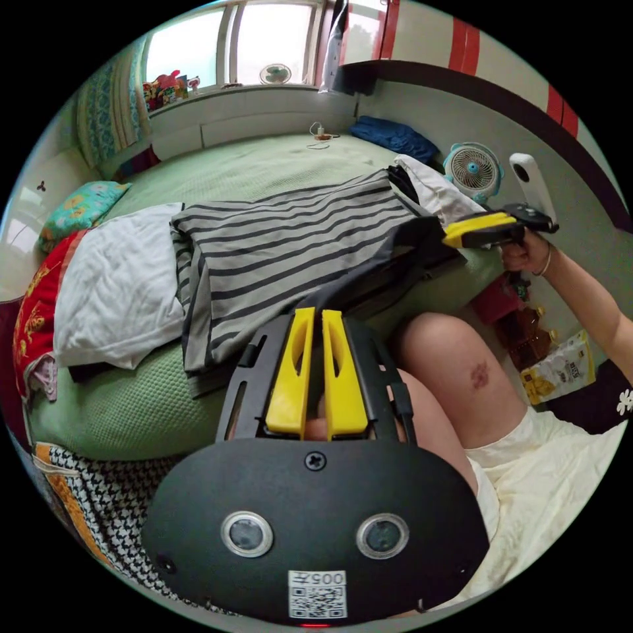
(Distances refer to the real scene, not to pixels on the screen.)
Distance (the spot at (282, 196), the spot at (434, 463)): 23 inches
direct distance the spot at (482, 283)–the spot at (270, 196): 28 inches
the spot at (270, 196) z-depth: 17 inches
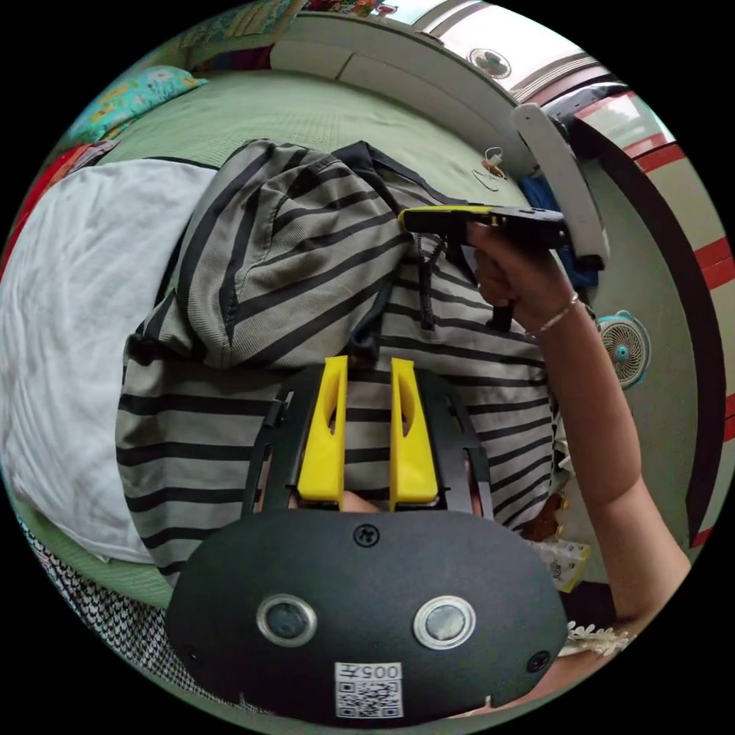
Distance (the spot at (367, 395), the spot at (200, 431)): 6 inches
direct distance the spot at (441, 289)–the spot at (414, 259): 2 inches
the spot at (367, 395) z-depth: 8 inches
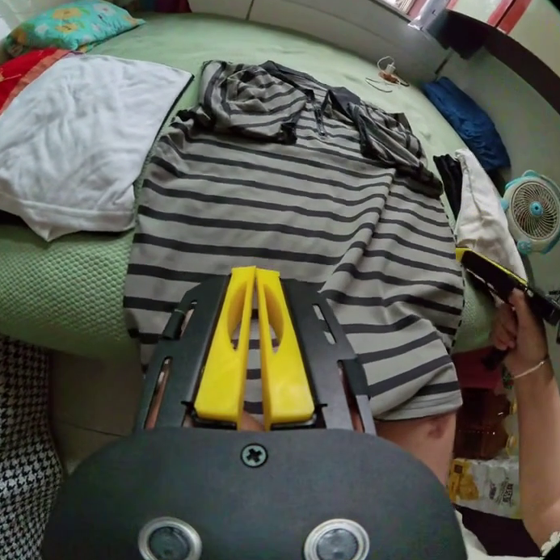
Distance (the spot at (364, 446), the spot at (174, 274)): 11 inches
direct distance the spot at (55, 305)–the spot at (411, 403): 19 inches
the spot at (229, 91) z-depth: 15 inches
